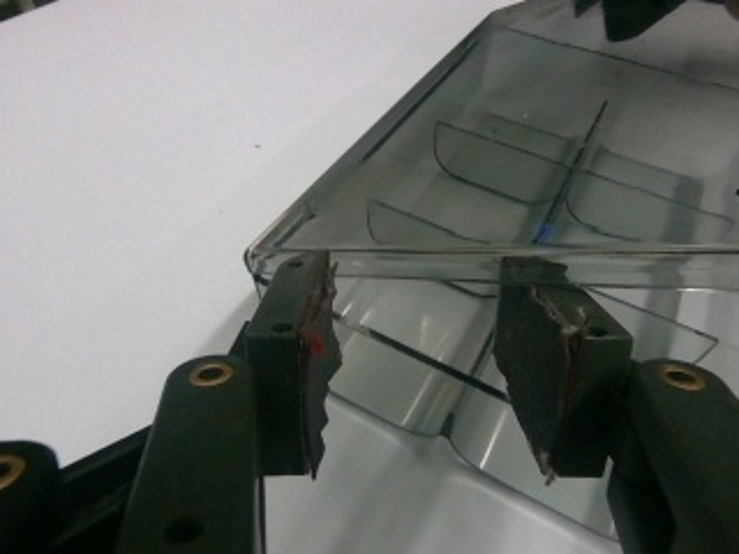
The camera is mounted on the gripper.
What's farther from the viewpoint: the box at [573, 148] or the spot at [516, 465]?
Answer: box at [573, 148]
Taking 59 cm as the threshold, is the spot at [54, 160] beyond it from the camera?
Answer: no
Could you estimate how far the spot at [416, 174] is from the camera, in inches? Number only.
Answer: 8.7
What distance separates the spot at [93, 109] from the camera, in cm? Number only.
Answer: 26.6
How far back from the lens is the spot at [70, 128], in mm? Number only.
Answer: 254
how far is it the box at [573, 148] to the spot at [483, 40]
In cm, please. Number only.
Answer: 6.9
